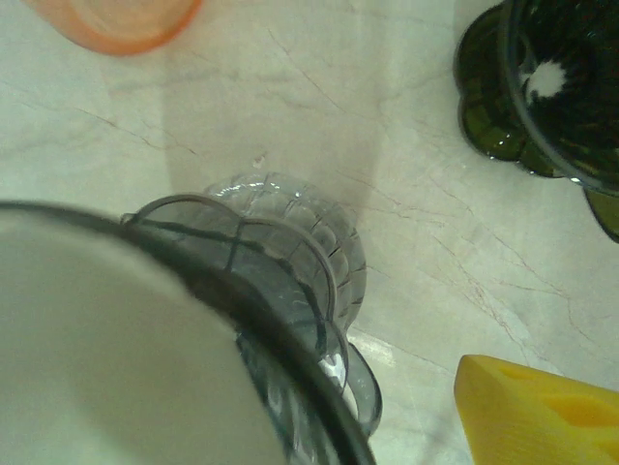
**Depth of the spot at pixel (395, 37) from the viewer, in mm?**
195

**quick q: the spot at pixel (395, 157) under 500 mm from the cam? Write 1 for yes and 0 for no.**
1

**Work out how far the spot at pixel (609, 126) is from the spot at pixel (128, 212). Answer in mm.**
251

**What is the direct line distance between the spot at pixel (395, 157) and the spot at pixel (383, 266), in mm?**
62

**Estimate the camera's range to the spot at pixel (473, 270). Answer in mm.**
215

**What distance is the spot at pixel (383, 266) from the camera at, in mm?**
220

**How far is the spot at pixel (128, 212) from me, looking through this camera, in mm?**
229

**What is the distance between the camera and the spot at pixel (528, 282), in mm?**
213

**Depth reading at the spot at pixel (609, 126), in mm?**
164

